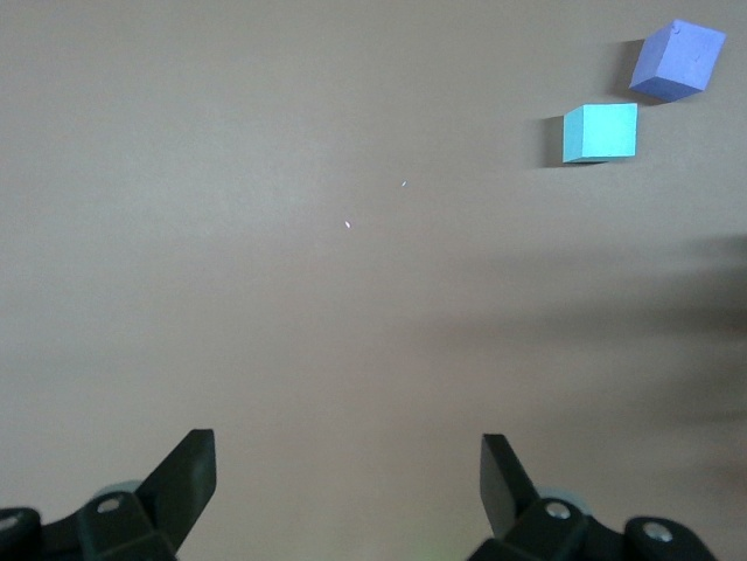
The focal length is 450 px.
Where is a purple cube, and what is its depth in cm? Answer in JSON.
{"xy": [678, 57], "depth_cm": 50.6}
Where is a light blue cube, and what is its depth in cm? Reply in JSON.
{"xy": [600, 129], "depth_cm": 51.7}
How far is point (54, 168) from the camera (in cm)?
58.7
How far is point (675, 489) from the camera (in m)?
0.650
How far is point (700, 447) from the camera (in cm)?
64.0
